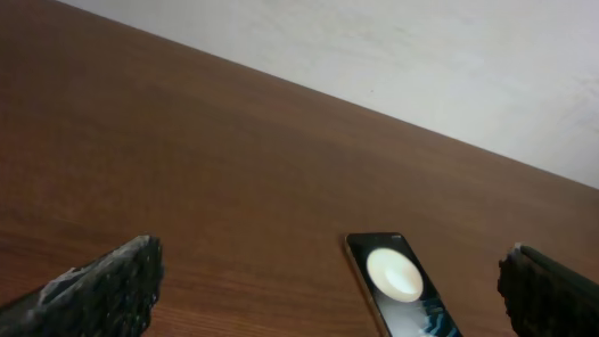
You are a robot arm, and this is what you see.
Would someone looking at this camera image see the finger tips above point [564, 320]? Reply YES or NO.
YES
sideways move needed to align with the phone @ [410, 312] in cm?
right: 6.0 cm
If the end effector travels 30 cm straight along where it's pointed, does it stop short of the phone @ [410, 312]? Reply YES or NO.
NO
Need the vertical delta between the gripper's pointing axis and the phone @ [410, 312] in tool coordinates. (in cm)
down: 19.7 cm
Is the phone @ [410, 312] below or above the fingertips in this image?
below
